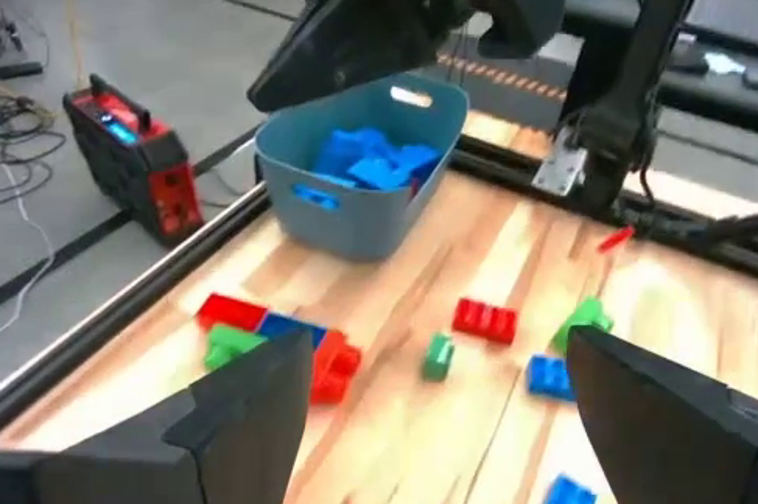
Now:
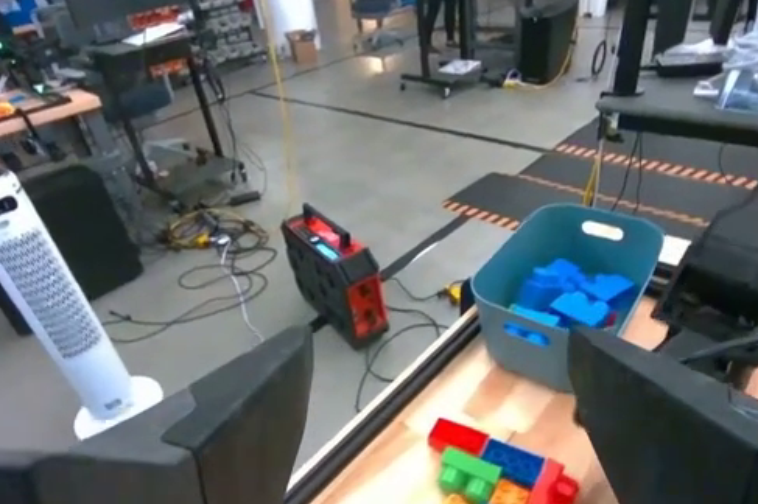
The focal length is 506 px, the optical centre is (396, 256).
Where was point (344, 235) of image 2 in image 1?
[144, 114]
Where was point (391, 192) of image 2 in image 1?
[211, 76]
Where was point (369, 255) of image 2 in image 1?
[176, 140]
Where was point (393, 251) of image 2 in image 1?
[210, 142]
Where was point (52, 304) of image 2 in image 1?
out of view
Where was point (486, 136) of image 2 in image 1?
hidden
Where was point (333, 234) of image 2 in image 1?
[131, 113]
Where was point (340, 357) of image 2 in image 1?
[142, 254]
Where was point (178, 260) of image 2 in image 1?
out of view
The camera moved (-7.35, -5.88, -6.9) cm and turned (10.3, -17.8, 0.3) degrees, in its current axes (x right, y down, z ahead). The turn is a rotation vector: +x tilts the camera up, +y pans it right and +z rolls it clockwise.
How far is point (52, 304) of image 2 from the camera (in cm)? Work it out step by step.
In image 1: out of view, so can't triangulate
Depth ≈ 148.9 cm
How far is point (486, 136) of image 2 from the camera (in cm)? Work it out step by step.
In image 1: hidden, so can't triangulate
Depth ≈ 359.1 cm
